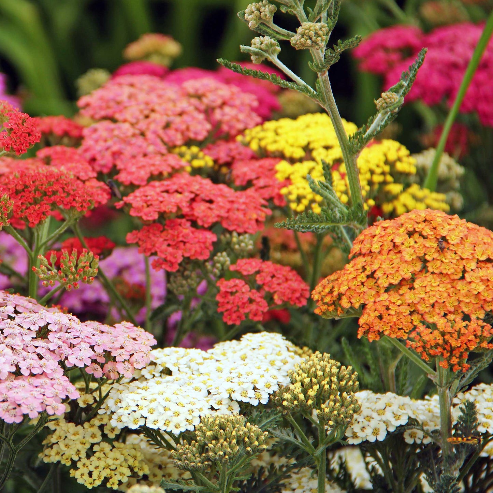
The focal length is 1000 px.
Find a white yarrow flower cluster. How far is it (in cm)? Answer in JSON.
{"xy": [201, 382], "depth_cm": 31.3}
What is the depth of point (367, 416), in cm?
31.3
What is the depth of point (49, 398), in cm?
27.9
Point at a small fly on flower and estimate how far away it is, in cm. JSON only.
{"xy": [464, 440], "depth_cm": 29.9}
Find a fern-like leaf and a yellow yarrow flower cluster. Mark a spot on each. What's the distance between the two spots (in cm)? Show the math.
Fern-like leaf: at (387, 113), depth ≈ 31.3 cm
Yellow yarrow flower cluster: at (324, 145), depth ≈ 38.5 cm
Difference in the image plane ≈ 1.5 cm
Depth difference = 38.5 − 31.3 = 7.2 cm
Straight-line distance = √(difference in the image plane² + depth difference²) = √(1.5² + 7.2²) = 7.4 cm
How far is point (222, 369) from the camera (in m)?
0.320
